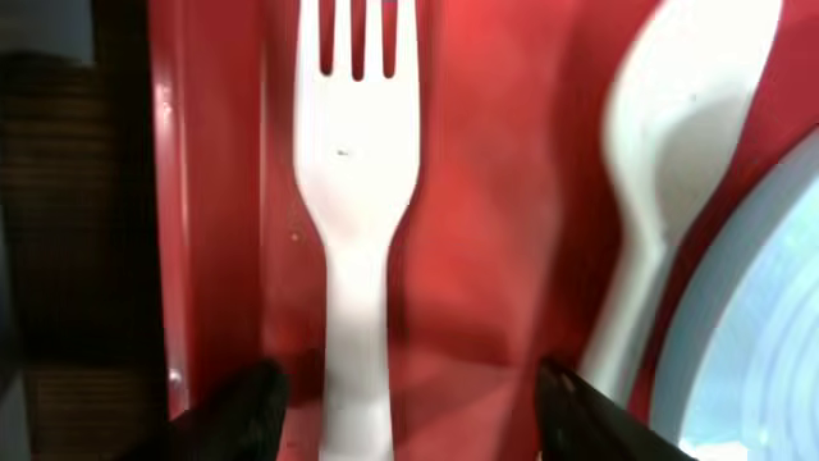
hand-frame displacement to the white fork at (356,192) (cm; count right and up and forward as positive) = [-1.0, 4.2, 0.9]
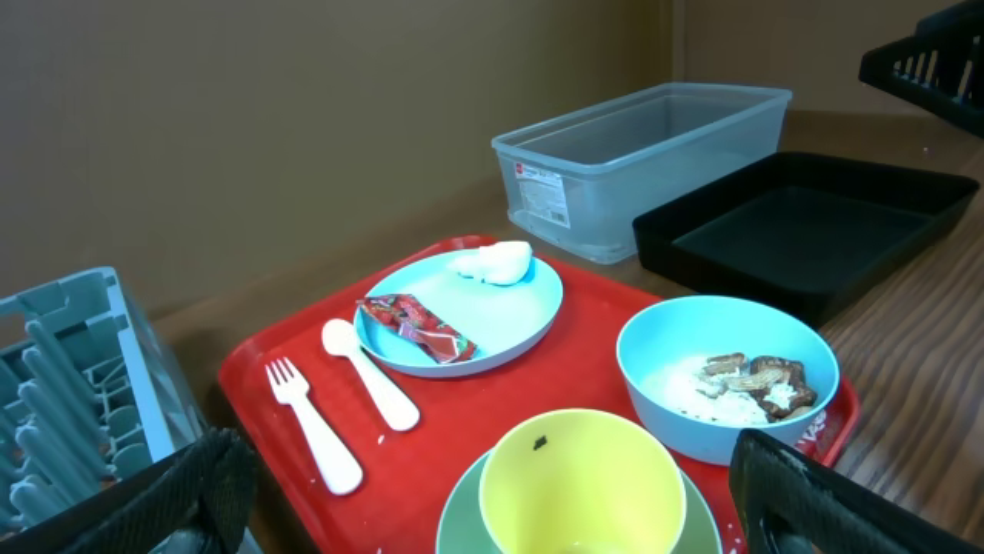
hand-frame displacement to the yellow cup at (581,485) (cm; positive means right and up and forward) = [4.1, -11.2, 9.2]
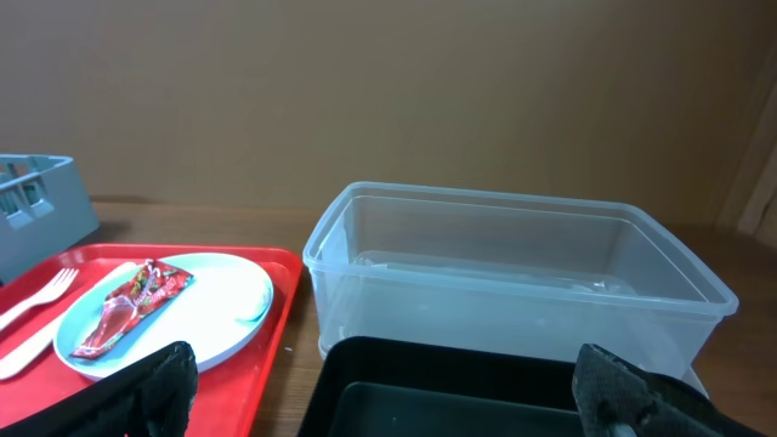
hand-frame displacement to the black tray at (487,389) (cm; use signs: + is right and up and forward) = [7.9, -17.8, 15.2]
